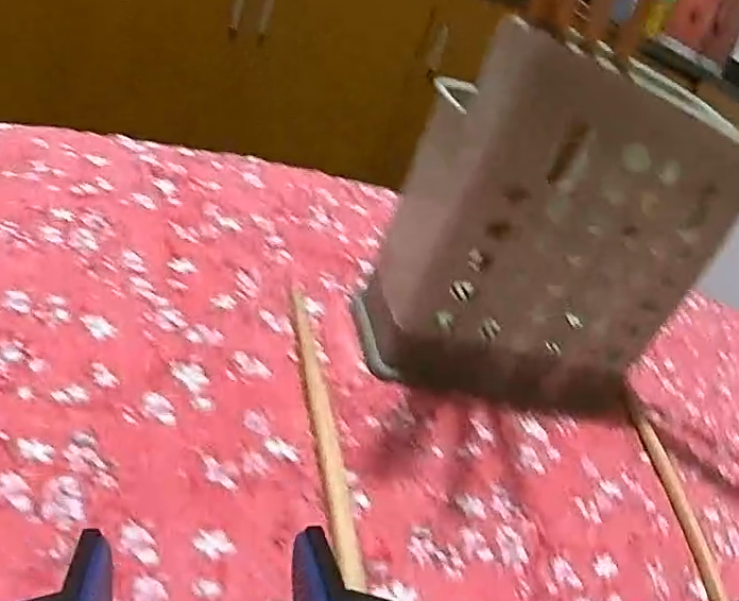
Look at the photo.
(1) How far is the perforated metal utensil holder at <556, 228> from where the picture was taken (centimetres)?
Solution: 22.2 centimetres.
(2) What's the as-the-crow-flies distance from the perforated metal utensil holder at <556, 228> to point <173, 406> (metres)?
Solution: 0.144 metres.
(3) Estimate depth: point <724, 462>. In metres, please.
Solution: 0.310 metres.
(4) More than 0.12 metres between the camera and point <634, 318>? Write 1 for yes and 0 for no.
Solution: 1
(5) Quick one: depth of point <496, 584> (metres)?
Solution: 0.191 metres.
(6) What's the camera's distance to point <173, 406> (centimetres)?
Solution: 20.1 centimetres.
